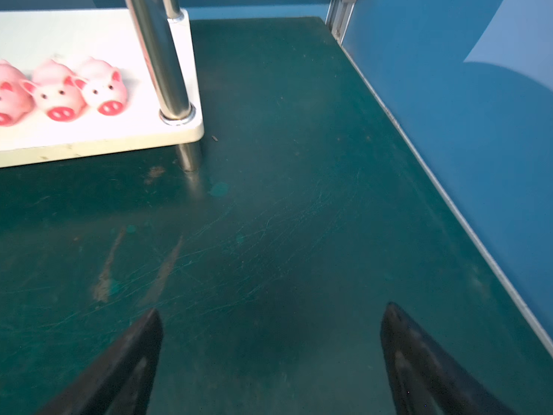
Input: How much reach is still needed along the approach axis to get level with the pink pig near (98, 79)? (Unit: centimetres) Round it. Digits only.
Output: 14
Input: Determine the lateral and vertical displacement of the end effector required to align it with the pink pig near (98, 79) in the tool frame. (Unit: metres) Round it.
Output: left: 0.13, then up: 0.07
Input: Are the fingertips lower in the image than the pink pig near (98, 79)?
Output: yes
